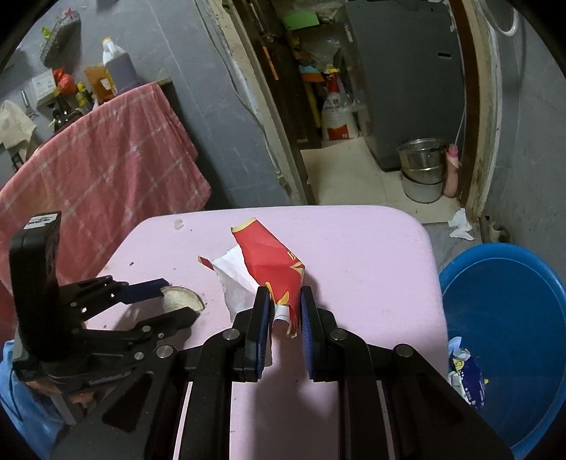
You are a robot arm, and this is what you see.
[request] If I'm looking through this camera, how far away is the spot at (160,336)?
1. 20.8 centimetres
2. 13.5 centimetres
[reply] 2
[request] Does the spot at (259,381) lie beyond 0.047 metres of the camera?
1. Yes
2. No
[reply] 1
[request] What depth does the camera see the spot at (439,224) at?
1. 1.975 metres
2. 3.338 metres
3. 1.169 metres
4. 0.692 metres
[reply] 4
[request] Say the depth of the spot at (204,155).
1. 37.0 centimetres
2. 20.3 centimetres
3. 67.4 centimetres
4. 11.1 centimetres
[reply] 3
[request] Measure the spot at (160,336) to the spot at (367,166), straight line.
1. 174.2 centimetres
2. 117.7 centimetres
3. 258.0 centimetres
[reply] 2
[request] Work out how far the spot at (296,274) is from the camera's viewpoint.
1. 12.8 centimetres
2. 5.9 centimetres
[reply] 1
